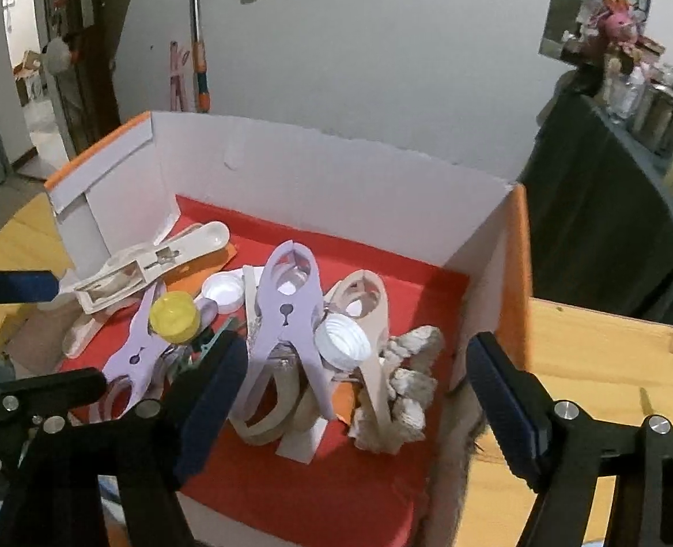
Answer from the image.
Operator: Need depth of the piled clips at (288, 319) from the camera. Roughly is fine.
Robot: The scene depth at the piled clips at (288, 319) is 8 inches.
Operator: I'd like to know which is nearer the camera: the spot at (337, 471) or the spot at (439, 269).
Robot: Between the spot at (337, 471) and the spot at (439, 269), the one closer to the camera is the spot at (337, 471).
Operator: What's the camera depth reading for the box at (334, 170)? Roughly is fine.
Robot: Judging by eye, the box at (334, 170) is 9 inches from the camera.
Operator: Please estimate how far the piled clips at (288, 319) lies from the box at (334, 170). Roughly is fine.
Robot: Going straight from the piled clips at (288, 319) to the box at (334, 170) covers 4 inches.
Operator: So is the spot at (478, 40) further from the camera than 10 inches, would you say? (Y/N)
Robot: Y
